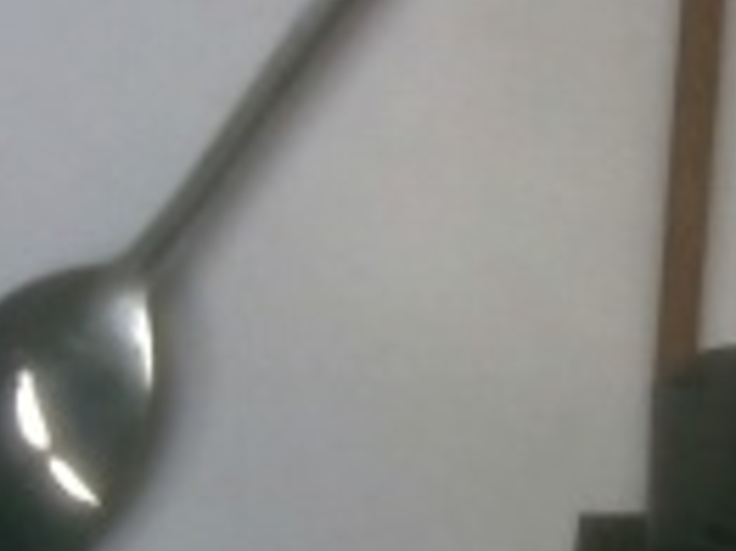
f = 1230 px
I'd like the distance from the camera to the point at 339,272. Answer in centimetres. Answer: 18.8
I'd like the distance from the camera to the point at 205,520. Answer in centimetres. Answer: 18.8
I'd like the distance from the camera to the point at 407,345. Answer in centimetres. Answer: 18.2
I'd like the distance from the camera to the point at 682,42. Answer in centimetres. Answer: 17.5
I'd like the distance from the camera to the point at 688,205. Answer in centimetres. Answer: 17.1
I'd like the distance from the camera to the point at 508,525. Answer in centimetres. Answer: 17.2
